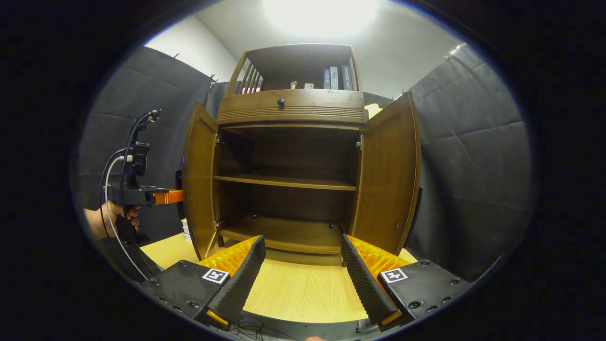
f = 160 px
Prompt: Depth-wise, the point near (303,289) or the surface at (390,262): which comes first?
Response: the surface at (390,262)

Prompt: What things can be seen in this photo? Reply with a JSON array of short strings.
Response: ["brown cabinet with open doors", "books", "gripper jaws", "light wooden surface", "dark curtains", "ceiling light", "black device with cables", "hand"]

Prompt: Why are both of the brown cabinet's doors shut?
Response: They aren't shut; both of the cabinet's doors are standing open.

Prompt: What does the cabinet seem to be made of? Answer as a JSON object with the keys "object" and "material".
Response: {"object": "cabinet", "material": "wood"}

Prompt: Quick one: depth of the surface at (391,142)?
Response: 26.7 cm

